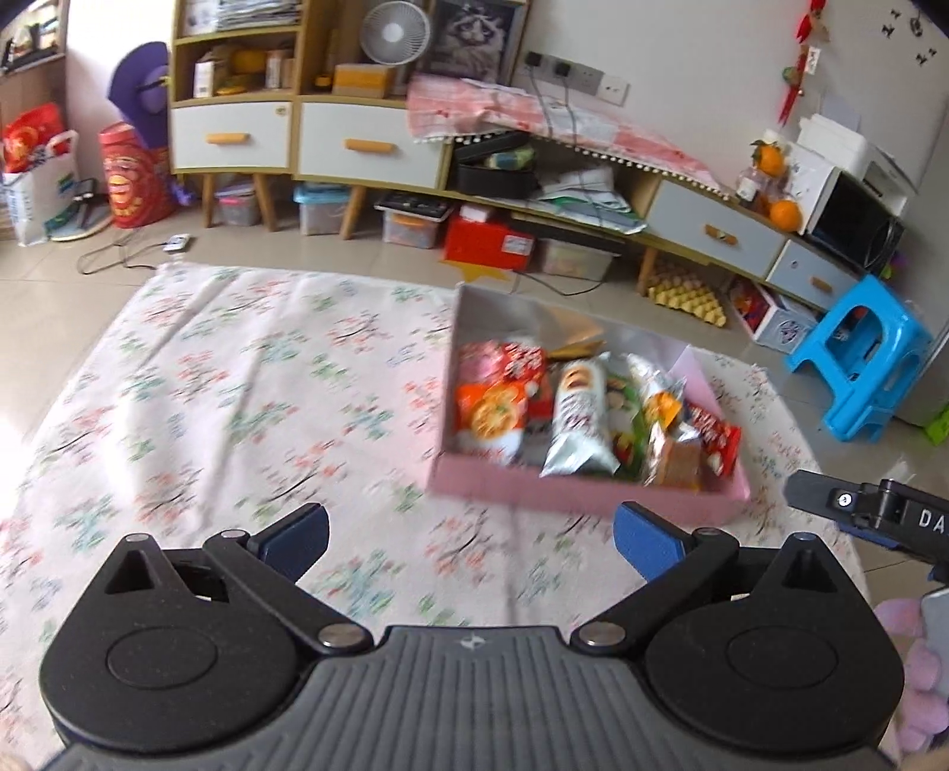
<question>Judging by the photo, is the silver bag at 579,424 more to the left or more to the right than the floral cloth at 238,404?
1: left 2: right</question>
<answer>2</answer>
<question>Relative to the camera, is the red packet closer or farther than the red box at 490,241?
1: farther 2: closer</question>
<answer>2</answer>
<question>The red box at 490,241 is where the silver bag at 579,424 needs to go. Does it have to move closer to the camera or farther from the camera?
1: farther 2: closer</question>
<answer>1</answer>
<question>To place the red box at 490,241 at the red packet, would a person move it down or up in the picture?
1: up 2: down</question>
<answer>2</answer>
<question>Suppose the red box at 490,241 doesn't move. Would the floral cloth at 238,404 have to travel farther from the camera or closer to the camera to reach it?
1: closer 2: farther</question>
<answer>2</answer>
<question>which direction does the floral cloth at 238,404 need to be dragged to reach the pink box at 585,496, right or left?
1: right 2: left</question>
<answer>1</answer>
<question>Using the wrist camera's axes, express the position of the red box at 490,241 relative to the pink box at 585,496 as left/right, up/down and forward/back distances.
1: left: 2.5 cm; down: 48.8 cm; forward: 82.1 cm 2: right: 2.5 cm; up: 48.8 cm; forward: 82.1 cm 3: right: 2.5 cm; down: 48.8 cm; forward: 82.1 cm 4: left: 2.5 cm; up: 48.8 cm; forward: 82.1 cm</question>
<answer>4</answer>
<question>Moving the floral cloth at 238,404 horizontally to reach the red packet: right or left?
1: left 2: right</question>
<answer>2</answer>
